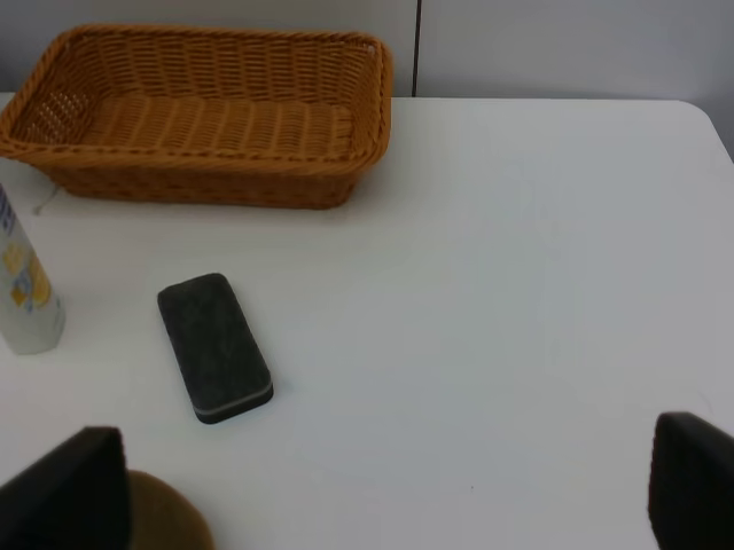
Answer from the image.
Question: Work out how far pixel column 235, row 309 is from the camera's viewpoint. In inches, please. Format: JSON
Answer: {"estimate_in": 18.4}

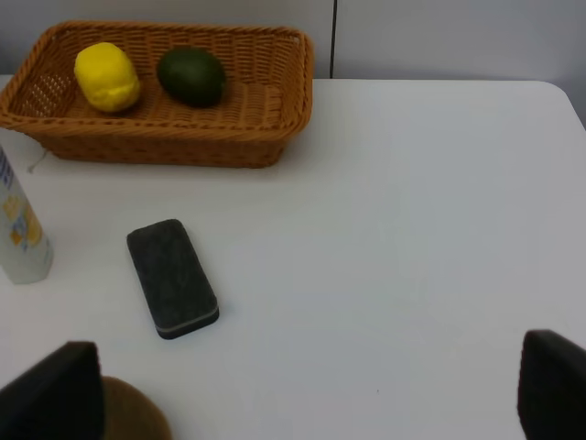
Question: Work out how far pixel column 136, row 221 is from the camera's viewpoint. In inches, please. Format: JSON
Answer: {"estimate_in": 20.6}

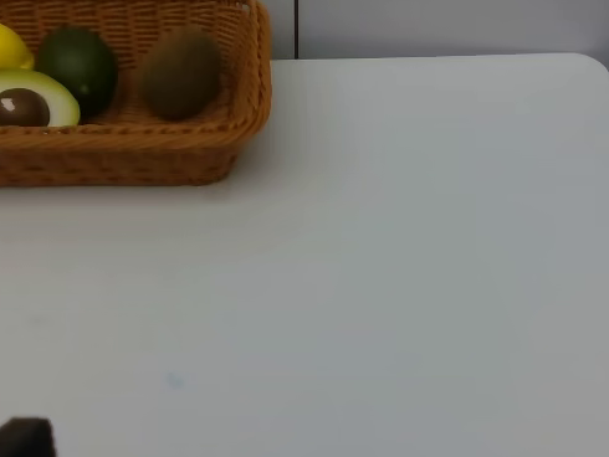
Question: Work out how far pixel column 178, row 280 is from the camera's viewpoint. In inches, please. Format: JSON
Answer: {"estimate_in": 19.8}

